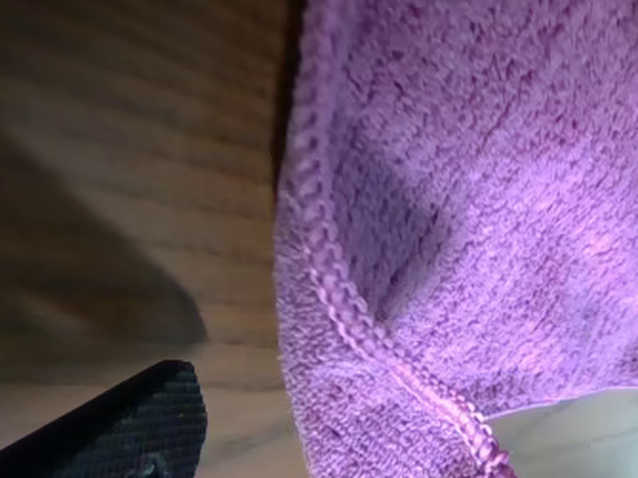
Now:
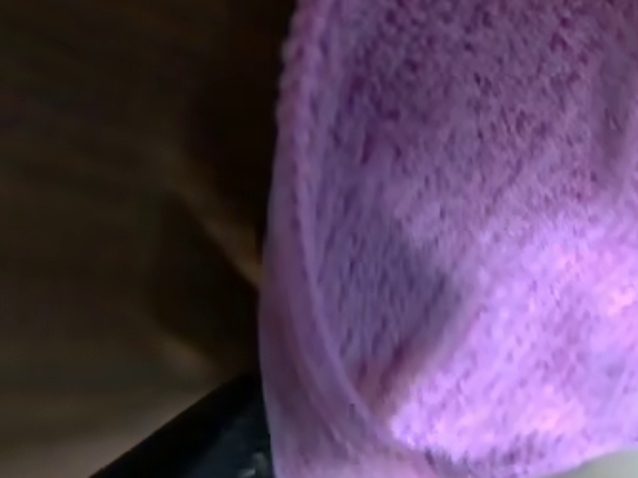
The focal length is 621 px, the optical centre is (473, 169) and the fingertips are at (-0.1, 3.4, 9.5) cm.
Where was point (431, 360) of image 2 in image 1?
[423, 290]
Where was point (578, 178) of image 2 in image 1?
[560, 124]
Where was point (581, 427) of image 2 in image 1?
[559, 366]
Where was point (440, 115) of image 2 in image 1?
[439, 58]
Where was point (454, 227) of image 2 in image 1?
[447, 164]
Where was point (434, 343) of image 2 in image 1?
[426, 274]
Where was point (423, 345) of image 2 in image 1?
[416, 275]
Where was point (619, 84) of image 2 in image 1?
[599, 38]
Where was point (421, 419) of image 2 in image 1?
[412, 345]
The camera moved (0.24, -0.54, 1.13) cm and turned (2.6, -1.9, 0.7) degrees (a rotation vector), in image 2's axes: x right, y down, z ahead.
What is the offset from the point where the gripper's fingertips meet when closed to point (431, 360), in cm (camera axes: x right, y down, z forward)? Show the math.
Same point in image 1: (423, 290)
Lens distortion: small
Without the rotation = (423, 290) rotated by (-2.6, 1.9, -0.7) degrees = (445, 320)
Shift in y = 320 − 360 = -40 px
Pixels from centre = 320 − 169 = 151 px
Depth = (focal length × move down − pixels from centre × move ahead) ÷ shift = (621 × (-0.54) − 151 × 1.13) ÷ (-40) = (-335.34 − 170.63) ÷ (-40) = -505.97 ÷ (-40) = 12.6 cm
Right of the camera = (x − centre x) × depth ÷ focal length = (431 − 473) × 12.6 ÷ 621 = -0.9 cm
Down from the camera = (y − centre y) × depth ÷ focal length = (360 − 169) × 12.6 ÷ 621 = 3.9 cm
From the fingertips = (right, down, depth) − fingertips = (-0.9, 3.9, 12.6) − (-0.1, 3.4, 9.5) = (-0.8, 0.5, 3.1) cm
Between the fingers? no
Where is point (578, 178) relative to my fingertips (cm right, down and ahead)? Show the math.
Same point in image 1: (560, 124)
Lens distortion: small
Without the rotation = (560, 124) rotated by (-2.6, 1.9, -0.7) degrees = (580, 151)
Shift in y = 151 − 178 = -27 px
Pixels from centre = 151 − 169 = -18 px
Depth = (focal length × move down − pixels from centre × move ahead) ÷ shift = (621 × (-0.54) − (-18) × 1.13) ÷ (-27) = (-335.34 − (-20.34)) ÷ (-27) = -315 ÷ (-27) = 11.7 cm
Right of the camera = (x − centre x) × depth ÷ focal length = (578 − 473) × 11.7 ÷ 621 = 2.0 cm
Down from the camera = (y − centre y) × depth ÷ focal length = (178 − 169) × 11.7 ÷ 621 = 0.2 cm
From the fingertips = (right, down, depth) − fingertips = (2.0, 0.2, 11.7) − (-0.1, 3.4, 9.5) = (2.1, -3.2, 2.2) cm
Between the fingers? no
